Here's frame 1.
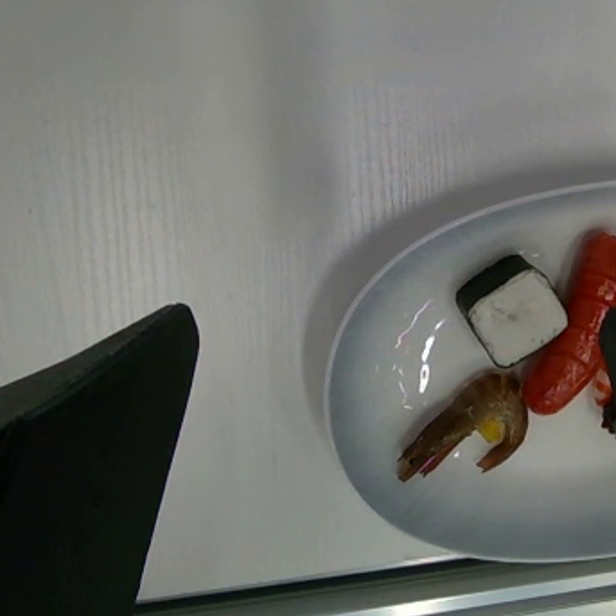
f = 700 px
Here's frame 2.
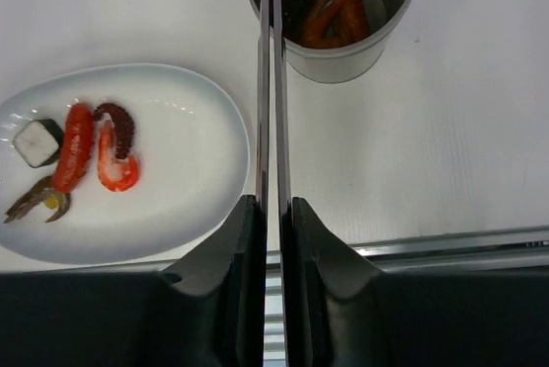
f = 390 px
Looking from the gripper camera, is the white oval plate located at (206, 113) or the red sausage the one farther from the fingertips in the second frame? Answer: The red sausage
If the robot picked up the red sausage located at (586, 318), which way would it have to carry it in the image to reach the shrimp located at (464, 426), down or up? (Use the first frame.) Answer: Down
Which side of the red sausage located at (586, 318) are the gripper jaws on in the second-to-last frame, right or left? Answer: Left
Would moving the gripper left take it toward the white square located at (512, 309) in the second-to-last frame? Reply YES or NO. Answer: NO
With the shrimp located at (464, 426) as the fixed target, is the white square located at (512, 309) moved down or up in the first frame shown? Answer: Down
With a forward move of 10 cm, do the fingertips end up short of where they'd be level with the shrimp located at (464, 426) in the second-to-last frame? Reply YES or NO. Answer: NO
